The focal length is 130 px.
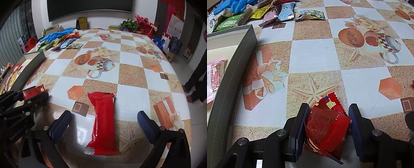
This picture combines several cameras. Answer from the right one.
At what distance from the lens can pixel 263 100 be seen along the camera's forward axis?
0.139m

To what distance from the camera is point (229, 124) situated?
122mm

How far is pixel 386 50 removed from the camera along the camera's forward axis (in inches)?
6.68

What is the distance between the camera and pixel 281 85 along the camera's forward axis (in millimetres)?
149

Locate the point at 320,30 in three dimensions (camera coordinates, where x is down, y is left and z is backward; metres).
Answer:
(-0.087, -0.015, -0.206)

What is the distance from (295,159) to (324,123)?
0.035 meters

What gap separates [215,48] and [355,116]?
263 millimetres

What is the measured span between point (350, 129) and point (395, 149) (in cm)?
5.3

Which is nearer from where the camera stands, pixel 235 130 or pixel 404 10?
pixel 235 130

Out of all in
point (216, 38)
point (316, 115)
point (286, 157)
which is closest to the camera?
point (286, 157)

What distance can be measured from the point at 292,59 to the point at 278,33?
0.074 m

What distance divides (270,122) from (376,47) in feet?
0.563

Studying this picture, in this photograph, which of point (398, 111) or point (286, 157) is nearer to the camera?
point (286, 157)

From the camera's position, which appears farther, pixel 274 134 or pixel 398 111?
pixel 398 111

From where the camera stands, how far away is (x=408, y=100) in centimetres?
12.2

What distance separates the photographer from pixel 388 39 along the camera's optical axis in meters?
0.186

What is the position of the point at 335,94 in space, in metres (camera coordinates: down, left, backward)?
(0.011, -0.026, -0.137)

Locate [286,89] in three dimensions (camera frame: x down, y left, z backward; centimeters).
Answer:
(0.6, 2.6, -14.6)

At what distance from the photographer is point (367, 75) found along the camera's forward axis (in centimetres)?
14.7

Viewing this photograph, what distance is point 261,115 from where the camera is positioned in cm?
12.9

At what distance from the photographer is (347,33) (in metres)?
0.197

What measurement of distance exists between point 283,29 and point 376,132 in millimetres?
210

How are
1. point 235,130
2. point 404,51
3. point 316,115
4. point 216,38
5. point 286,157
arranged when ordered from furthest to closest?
point 216,38
point 404,51
point 235,130
point 316,115
point 286,157
